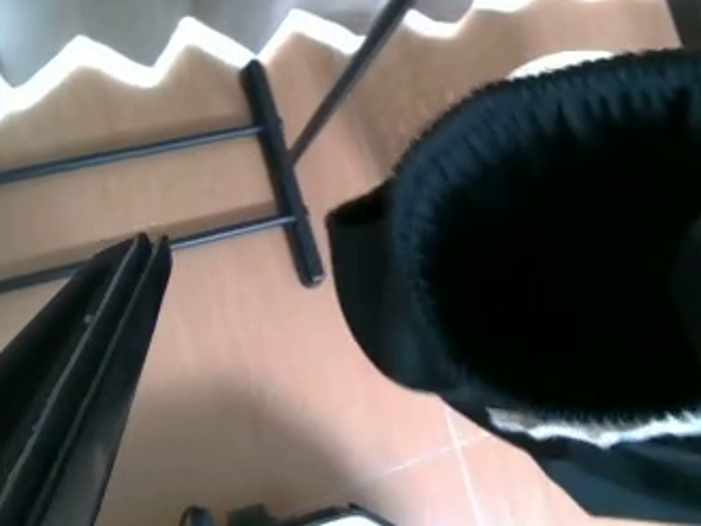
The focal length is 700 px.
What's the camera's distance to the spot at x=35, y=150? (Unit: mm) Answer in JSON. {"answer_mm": 1151}
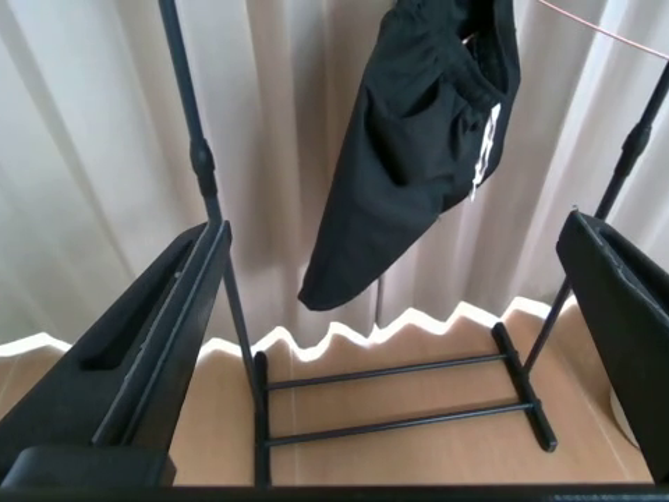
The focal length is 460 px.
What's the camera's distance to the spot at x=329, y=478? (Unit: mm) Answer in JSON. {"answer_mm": 1186}
